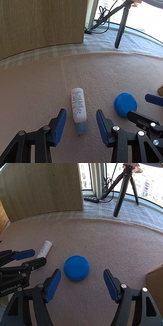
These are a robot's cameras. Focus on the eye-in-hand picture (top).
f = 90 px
Measure the width of the white bottle at (78,105) from the image.
2.1 cm
distance from camera to the white bottle at (78,105)?
A) 13.0 cm
B) 54.7 cm
C) 26.7 cm
A)
camera to the wooden panel at (27,22) distance pls
A) 13.4 cm
B) 21.2 cm
C) 33.3 cm
A)
